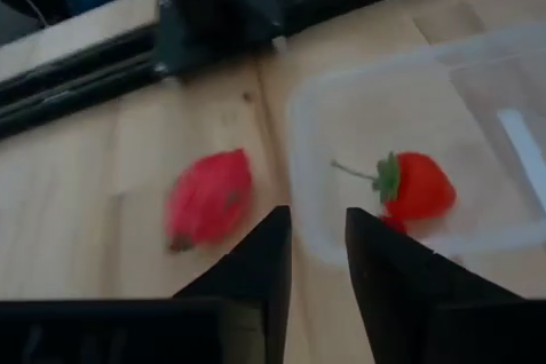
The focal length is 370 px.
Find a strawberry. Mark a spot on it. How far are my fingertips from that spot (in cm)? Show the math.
Where the fingertips would meet: at (319, 226), depth ≈ 11.0 cm
Strawberry: at (207, 205), depth ≈ 22.4 cm
Ahead = object depth − fingertip depth = 22.4 − 11.0 = 11.4 cm
Right of the fingertips ≈ -5.7 cm
Down from the fingertips ≈ 0.7 cm
Total distance = √(ahead² + right² + down²) = √(11.4² + (-5.7)² + 0.7²) = 12.8 cm
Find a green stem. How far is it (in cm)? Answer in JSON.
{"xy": [349, 171], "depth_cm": 25.0}
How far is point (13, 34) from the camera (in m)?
2.377
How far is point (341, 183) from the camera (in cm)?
24.7
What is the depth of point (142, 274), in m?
0.253
